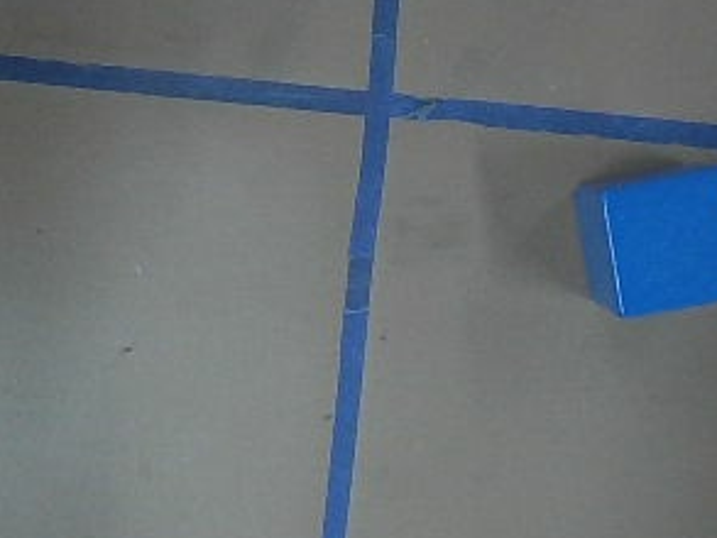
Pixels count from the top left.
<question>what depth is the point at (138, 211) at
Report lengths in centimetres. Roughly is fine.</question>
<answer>46 centimetres</answer>
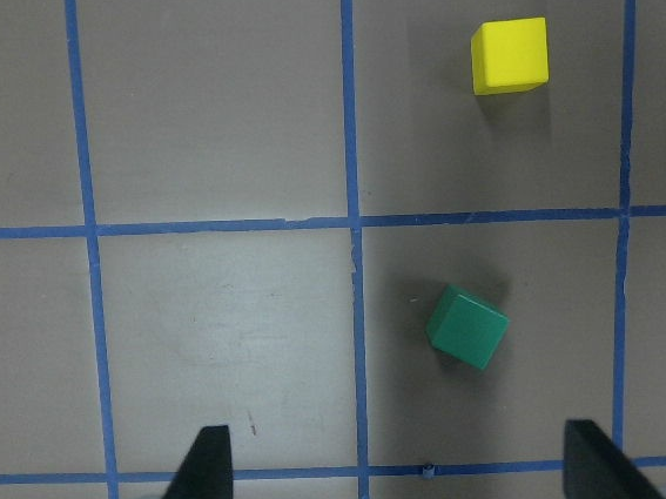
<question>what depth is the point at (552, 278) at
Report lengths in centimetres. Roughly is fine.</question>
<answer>49 centimetres</answer>
